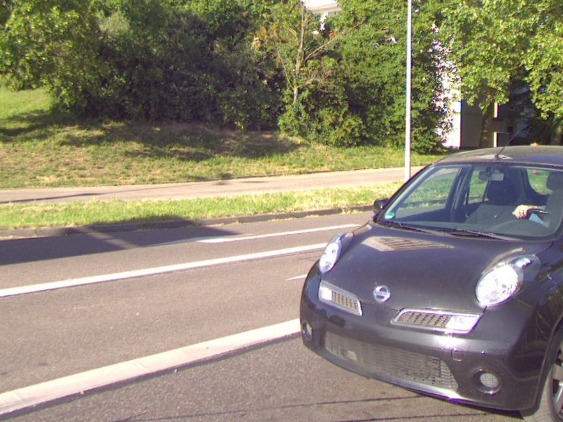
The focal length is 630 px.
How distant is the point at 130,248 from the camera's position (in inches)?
374

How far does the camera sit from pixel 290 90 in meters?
28.6

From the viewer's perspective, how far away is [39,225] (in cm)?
1092

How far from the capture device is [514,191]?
634cm

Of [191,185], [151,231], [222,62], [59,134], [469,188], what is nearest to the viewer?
[469,188]

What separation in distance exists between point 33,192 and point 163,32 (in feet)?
44.1

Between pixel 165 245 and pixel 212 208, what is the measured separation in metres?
3.87

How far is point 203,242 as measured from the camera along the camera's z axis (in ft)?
33.6

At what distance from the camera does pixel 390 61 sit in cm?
3284

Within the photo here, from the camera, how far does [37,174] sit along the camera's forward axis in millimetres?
20269

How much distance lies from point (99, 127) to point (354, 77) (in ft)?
44.0

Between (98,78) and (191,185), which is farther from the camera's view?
(98,78)

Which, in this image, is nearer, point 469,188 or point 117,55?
point 469,188

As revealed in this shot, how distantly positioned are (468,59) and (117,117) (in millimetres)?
18717

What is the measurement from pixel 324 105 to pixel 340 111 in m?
0.89

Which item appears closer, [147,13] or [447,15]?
[147,13]

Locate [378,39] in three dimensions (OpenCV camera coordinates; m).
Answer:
(5.22, -8.90, 33.95)

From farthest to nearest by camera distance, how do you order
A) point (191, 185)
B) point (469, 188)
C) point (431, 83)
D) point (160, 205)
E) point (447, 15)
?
1. point (447, 15)
2. point (431, 83)
3. point (191, 185)
4. point (160, 205)
5. point (469, 188)

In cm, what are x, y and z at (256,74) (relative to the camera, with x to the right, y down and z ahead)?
(-116, -601, 2859)

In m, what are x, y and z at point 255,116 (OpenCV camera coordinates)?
(-1.17, -4.16, 28.64)

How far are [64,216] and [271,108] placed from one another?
719 inches

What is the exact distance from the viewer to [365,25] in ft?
113

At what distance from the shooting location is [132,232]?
37.0ft
